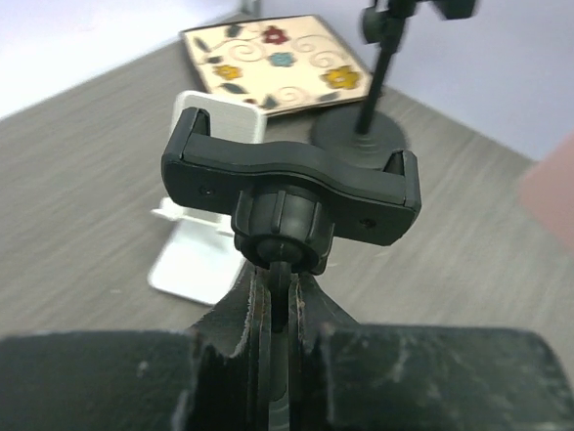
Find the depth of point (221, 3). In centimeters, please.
I'd say 62.4 centimeters.

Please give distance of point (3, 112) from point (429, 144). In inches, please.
I'd say 19.1 inches.

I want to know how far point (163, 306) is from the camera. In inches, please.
Approximately 11.9 inches.

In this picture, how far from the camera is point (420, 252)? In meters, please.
Roughly 0.353 meters.

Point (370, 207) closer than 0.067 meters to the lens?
no

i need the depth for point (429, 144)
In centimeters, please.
45.0 centimeters or so.

